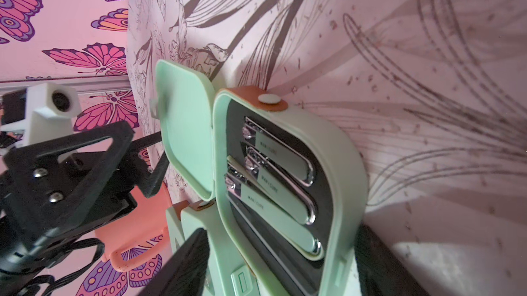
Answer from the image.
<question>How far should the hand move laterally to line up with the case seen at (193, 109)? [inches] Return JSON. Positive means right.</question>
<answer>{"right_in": -3.1}</answer>
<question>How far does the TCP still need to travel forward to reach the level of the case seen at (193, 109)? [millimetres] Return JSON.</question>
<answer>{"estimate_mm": 109}</answer>
